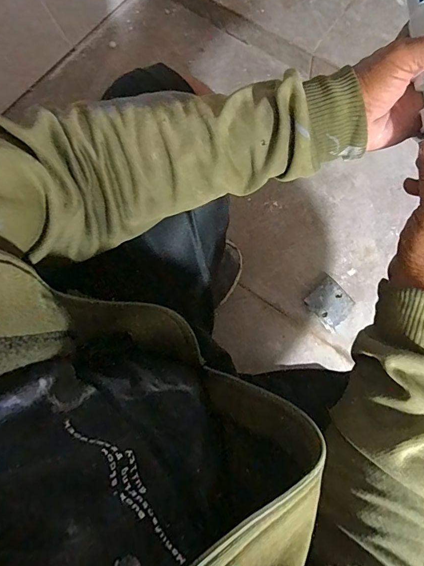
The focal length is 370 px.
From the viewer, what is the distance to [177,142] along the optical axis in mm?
291

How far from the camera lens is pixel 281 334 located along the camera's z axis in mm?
732

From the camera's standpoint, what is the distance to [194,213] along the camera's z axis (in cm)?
41.1

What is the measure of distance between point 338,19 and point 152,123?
698mm

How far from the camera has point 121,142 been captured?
291mm

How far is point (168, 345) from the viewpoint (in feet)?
1.20

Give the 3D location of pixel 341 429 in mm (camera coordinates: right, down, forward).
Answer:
(107, 108, 307)

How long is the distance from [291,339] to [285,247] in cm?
17.9

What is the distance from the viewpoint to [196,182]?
1.038ft

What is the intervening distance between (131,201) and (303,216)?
20.20 inches

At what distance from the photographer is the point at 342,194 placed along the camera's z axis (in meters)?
0.75

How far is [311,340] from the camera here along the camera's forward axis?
0.72 m

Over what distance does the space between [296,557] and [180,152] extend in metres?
0.27

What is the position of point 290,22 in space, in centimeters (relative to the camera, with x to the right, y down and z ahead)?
(17.9, -59.7, 72.3)

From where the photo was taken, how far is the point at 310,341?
718 millimetres

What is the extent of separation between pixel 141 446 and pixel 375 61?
0.35 metres

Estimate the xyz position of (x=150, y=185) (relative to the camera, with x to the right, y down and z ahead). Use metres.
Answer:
(-0.047, -0.086, 0.312)
